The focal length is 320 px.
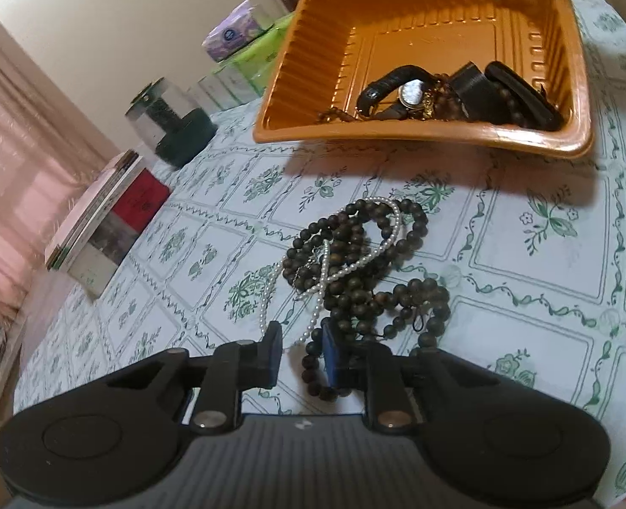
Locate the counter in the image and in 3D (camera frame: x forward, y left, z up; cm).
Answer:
(544, 246), at (12.3, -11.2, 0.4)

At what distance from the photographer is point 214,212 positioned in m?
0.319

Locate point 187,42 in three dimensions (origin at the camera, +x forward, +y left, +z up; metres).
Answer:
(1.124, 0.566, 0.970)

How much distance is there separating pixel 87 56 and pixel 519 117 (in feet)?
4.742

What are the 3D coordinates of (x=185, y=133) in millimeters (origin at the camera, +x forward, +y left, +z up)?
(488, 220, 210)

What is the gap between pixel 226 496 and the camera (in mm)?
38

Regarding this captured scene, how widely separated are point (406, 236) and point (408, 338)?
57mm

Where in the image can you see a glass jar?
(171, 127)

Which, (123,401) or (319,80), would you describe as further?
(319,80)

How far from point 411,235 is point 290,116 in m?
0.177

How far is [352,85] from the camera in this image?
0.274 metres

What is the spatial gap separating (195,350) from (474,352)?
18.4 centimetres

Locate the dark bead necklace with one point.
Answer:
(353, 280)

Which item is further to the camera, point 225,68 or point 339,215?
point 225,68

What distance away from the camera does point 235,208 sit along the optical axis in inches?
11.91

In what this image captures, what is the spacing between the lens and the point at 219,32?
0.498 meters

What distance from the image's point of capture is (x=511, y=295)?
4.77 inches

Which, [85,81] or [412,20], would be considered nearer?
[412,20]

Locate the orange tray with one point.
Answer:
(417,131)

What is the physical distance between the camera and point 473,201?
0.160 metres

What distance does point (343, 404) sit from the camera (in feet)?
0.448

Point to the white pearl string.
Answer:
[324, 275]
